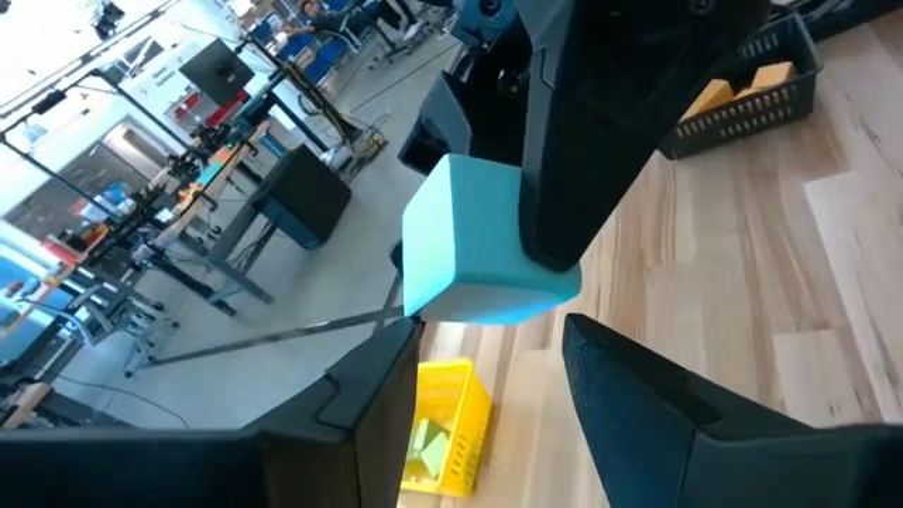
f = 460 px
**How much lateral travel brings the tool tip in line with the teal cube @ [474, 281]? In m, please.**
left: 0.006 m

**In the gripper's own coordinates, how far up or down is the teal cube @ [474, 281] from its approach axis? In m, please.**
up: 0.021 m

